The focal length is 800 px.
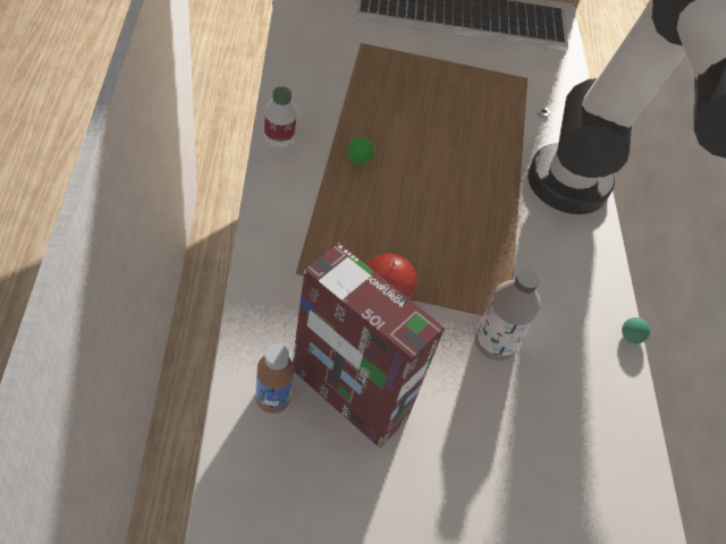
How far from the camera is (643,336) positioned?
1197 millimetres

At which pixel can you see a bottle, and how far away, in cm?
(275, 380), 100.7 cm

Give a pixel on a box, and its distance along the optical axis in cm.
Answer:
(362, 343), 93.6 cm

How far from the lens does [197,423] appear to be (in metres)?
1.890

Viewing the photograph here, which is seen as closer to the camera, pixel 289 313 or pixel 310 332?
pixel 310 332

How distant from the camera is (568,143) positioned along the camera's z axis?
1.265m

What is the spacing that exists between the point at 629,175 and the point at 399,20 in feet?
2.080

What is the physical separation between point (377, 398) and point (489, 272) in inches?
14.39

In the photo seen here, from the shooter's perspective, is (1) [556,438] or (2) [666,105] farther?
(2) [666,105]

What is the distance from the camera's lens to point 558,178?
53.48 inches

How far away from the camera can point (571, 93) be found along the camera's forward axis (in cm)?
131.9

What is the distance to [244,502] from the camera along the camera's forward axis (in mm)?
997

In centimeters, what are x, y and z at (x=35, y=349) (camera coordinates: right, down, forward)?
(-38.7, 9.2, 93.7)

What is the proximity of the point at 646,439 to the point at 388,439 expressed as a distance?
0.362 metres

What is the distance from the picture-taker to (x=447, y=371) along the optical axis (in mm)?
1151

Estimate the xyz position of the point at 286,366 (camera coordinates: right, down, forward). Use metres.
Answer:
(-0.096, 0.119, 1.006)

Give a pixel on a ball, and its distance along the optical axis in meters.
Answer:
[361, 150], 1.335 meters

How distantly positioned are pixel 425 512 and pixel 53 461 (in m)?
0.501

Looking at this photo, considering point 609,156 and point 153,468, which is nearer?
point 609,156

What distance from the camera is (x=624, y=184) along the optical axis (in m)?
1.847
